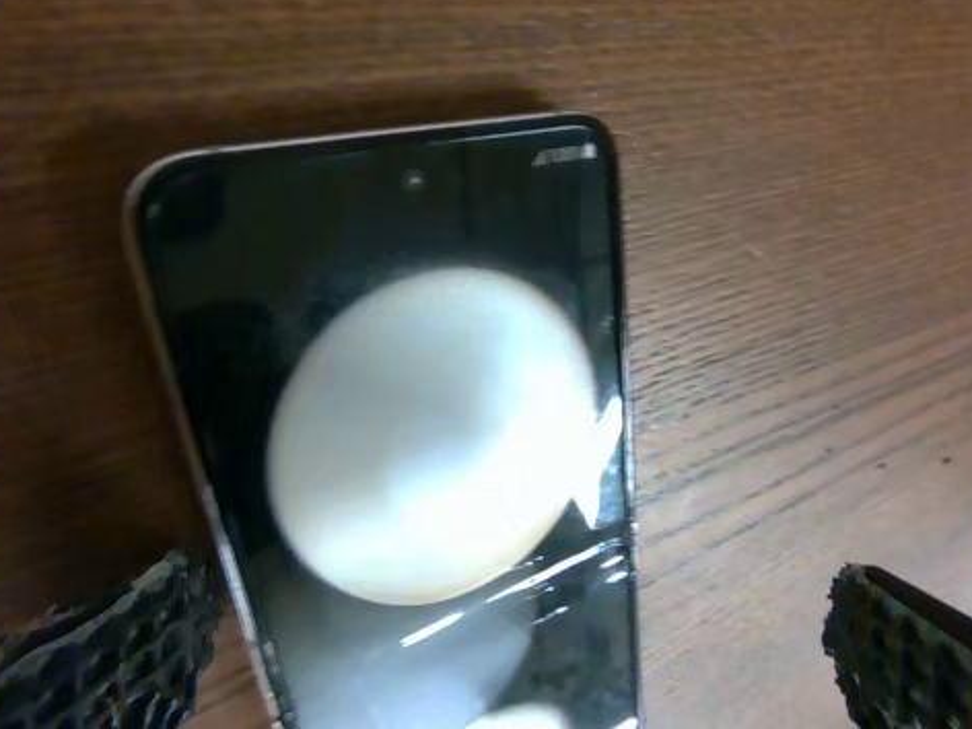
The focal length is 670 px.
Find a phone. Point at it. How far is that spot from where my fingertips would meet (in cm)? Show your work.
Where the fingertips would meet: at (526, 597), depth ≈ 9.5 cm
Phone: at (295, 227), depth ≈ 8.4 cm
Ahead = object depth − fingertip depth = 8.4 − 9.5 = -1.1 cm
Right of the fingertips ≈ -2.9 cm
Down from the fingertips ≈ -5.1 cm
Total distance = √(ahead² + right² + down²) = √((-1.1)² + (-2.9)² + (-5.1)²) = 6.0 cm
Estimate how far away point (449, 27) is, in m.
0.101
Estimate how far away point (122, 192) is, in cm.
8.3
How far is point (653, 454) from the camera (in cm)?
14.7
